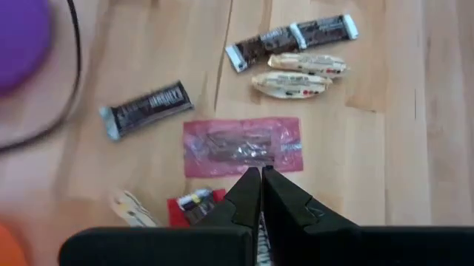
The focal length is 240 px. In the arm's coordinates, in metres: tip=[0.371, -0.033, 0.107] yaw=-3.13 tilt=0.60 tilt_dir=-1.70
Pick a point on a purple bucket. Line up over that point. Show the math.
Purple bucket: pixel (25, 15)
Going straight down, the gripper lands at: (238, 186)
Offset right in the image ≈ -0.182 m
Offset up in the image ≈ 0.138 m
Image right, in the arm's axes = (cos(yaw), sin(yaw)) = (cos(-3.13), sin(-3.13)) = (-1.000, -0.012)
Image up, in the arm's axes = (-sin(yaw), cos(yaw)) = (0.012, -1.000)
Move = offset right × image right + offset up × image up = -0.182 × (-1.000, -0.012) + 0.138 × (0.012, -1.000) = (0.184, -0.136) m
New position = tip + move = (0.371, -0.033) + (0.184, -0.136) = (0.555, -0.169) m
Length of the move = √(0.184² + (-0.136)²) = 0.229 m
Already lined up (within 0.02 m)? 0.229 ≥ 0.02, so no
